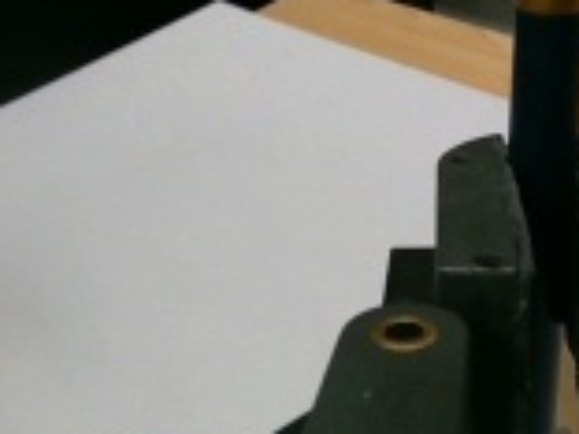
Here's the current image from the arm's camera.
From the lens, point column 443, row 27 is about 23.0 inches away.
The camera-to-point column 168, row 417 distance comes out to 13.3 inches.
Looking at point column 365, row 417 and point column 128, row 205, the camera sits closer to point column 365, row 417.
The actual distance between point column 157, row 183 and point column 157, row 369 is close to 5.4 inches.
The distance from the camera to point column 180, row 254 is 16.4 inches.
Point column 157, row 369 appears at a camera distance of 14.2 inches.
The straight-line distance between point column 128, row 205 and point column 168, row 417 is 5.9 inches.
